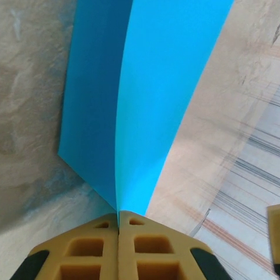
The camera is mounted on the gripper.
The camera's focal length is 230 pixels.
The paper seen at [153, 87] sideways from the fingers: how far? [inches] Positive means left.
-0.7
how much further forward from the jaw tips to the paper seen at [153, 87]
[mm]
37
